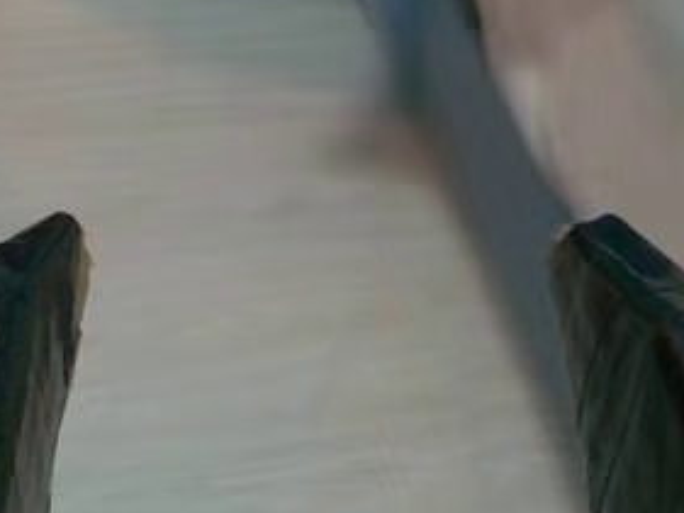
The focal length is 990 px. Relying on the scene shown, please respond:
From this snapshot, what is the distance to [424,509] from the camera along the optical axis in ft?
2.84

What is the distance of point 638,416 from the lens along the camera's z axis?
0.298 ft

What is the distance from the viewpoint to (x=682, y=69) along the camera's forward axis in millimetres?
613

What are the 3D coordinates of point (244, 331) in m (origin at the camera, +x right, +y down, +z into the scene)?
(-0.091, 0.068, 0.924)

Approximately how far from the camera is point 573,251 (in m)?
0.10

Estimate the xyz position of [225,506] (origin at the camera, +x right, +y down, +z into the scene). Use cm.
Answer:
(-9.8, 20.4, 83.8)

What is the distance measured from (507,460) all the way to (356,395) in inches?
5.45

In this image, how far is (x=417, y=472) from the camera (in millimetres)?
880

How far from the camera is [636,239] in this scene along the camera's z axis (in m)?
0.10

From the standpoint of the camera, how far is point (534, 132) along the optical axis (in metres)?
0.76

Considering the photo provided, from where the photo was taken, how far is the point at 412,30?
99.6 centimetres

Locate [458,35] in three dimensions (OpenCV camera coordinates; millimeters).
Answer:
(102, -197, 875)

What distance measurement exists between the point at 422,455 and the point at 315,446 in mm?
92

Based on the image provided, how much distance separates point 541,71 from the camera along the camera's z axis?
2.452ft
